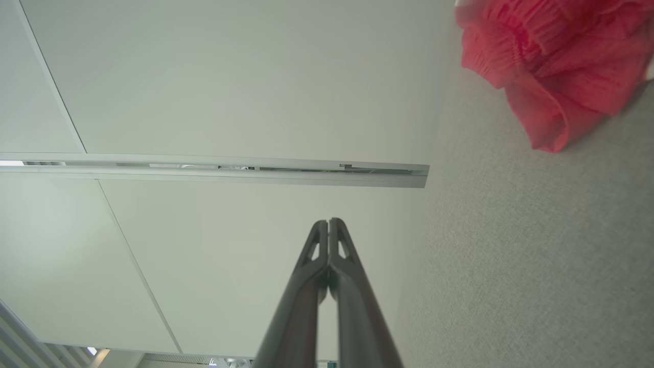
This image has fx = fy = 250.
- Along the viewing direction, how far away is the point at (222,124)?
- The scene depth at the point at (222,124) is 67.2 cm.
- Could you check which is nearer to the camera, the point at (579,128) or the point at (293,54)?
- Out of the point at (579,128) and the point at (293,54), closest to the camera is the point at (579,128).
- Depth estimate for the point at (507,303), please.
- The distance from the camera to the point at (507,303) is 20.1 cm.
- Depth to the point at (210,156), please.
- The camera sees the point at (210,156) at a depth of 70.9 cm.
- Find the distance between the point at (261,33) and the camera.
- The camera is separated from the point at (261,33) by 56.6 cm.
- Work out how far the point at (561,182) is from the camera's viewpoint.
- The z-distance from the camera to the point at (561,182) is 15.9 cm.
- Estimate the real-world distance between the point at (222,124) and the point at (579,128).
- The point at (222,124) and the point at (579,128) are 69.2 cm apart.
